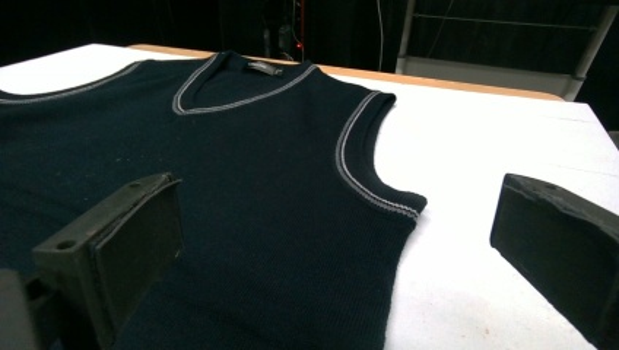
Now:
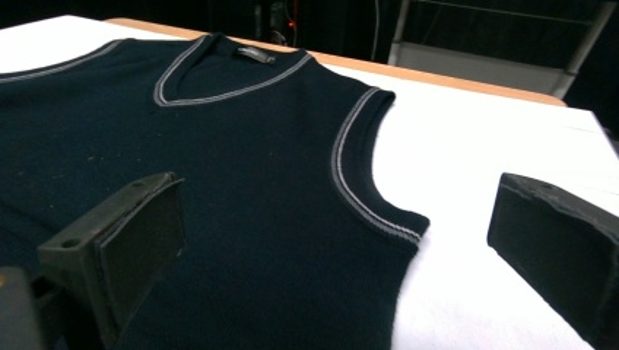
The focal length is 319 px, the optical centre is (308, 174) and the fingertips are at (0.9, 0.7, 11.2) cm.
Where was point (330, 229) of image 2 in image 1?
[334, 209]
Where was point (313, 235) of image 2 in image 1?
[318, 215]
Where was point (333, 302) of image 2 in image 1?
[336, 269]
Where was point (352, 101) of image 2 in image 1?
[355, 103]
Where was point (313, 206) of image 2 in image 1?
[318, 191]
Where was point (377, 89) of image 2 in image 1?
[378, 92]
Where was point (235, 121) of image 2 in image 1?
[247, 125]
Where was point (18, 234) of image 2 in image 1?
[59, 219]
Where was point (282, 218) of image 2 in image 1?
[290, 202]
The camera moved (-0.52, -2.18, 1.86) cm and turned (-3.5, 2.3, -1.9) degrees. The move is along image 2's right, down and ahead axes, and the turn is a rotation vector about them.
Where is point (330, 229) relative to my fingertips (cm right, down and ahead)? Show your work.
In image 1: (334, 209)
Lens distortion: small
With the camera's turn undone = (334, 209) rotated by (3.5, -2.3, 1.9) degrees = (320, 190)
Disparity in y = 190 - 229 = -39 px
Pixels from centre = 190 - 174 = 16 px
Depth = (focal length * move down - pixels from centre * move ahead) / disparity = (319 * (-2.18) - 16 * 1.86) / (-39) = (-695.42 - 29.76) / (-39) = -725.18 / (-39) = 18.6 cm
Right of the camera = (x - centre x) * depth / focal length = (330 - 308) * 18.6 / 319 = 1.3 cm
Down from the camera = (y - centre y) * depth / focal length = (229 - 174) * 18.6 / 319 = 3.2 cm
From the fingertips = (right, down, depth) - fingertips = (1.3, 3.2, 18.6) - (0.9, 0.7, 11.2) = (0.4, 2.5, 7.4) cm
Would closing now pinch that exact spot? no
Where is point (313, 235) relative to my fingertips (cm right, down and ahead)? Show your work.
In image 1: (318, 215)
Lens distortion: small
With the camera's turn undone = (318, 215) rotated by (3.5, -2.3, 1.9) degrees = (304, 195)
Disparity in y = 195 - 235 = -40 px
Pixels from centre = 195 - 174 = 21 px
Depth = (focal length * move down - pixels from centre * move ahead) / disparity = (319 * (-2.18) - 21 * 1.86) / (-40) = (-695.42 - 39.06) / (-40) = -734.48 / (-40) = 18.4 cm
Right of the camera = (x - centre x) * depth / focal length = (313 - 308) * 18.4 / 319 = 0.3 cm
Down from the camera = (y - centre y) * depth / focal length = (235 - 174) * 18.4 / 319 = 3.5 cm
From the fingertips = (right, down, depth) - fingertips = (0.3, 3.5, 18.4) - (0.9, 0.7, 11.2) = (-0.6, 2.8, 7.2) cm
Would closing now pinch that exact spot? no
